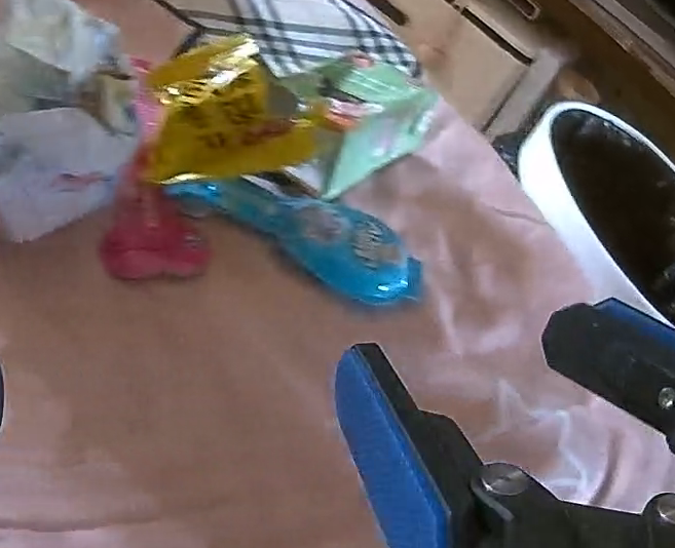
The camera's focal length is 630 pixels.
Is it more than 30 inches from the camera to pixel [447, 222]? Nope
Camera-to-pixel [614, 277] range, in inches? It's 12.2 inches away.
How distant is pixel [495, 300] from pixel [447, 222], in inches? It's about 1.8 inches.
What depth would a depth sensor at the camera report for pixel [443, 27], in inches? That's 44.9 inches.
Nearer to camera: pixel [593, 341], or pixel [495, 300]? Pixel [593, 341].
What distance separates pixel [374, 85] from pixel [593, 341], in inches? It comes to 7.0 inches.
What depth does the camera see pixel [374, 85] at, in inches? Somewhere near 11.5 inches.
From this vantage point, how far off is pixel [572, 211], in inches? I'd estimate 12.9 inches.
